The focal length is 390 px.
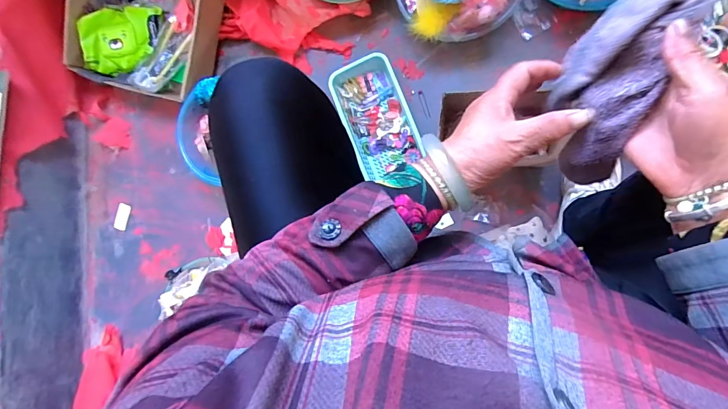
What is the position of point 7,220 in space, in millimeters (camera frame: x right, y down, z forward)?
(-703, 31, 792)

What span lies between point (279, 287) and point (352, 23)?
681 millimetres

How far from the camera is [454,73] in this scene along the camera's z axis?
30.93 inches

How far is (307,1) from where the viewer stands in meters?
0.788

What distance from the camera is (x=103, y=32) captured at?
0.878m

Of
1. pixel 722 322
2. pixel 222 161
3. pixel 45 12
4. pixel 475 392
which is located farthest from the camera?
pixel 45 12

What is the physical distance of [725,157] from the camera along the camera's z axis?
243 mm

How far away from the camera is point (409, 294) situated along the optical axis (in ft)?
0.734

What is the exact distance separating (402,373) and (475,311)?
59mm

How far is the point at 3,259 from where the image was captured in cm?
79.8

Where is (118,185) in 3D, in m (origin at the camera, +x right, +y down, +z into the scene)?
(-0.599, -0.047, 0.971)

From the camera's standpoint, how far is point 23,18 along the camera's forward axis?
32.18 inches

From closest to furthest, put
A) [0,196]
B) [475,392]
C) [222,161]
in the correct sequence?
[475,392] < [222,161] < [0,196]

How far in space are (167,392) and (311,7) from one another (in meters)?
0.769

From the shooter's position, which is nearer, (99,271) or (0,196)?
(0,196)

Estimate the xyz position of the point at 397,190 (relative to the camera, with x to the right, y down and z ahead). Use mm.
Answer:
(27, -11, 309)

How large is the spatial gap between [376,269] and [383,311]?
110mm

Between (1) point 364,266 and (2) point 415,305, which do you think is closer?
(2) point 415,305

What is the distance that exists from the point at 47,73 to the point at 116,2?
211mm

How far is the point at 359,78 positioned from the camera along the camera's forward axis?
0.810m

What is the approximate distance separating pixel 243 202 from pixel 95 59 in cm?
74.9

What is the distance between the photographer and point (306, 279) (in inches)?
11.93

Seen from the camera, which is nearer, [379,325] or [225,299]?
[379,325]
